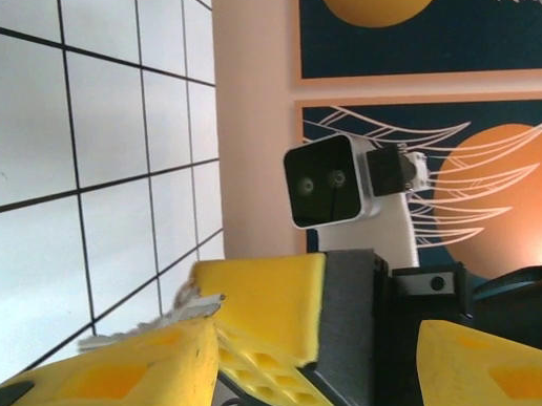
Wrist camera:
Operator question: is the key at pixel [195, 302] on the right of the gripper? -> Nope
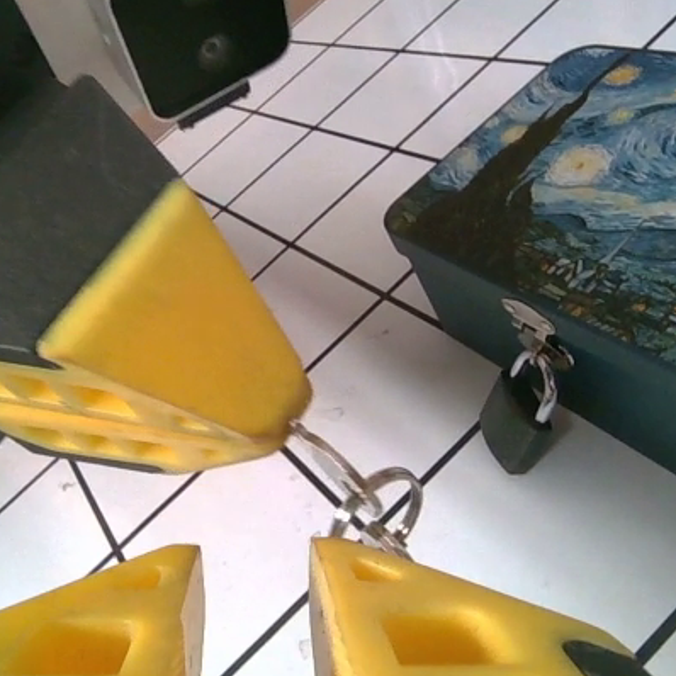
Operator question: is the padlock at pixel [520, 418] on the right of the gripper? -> Yep
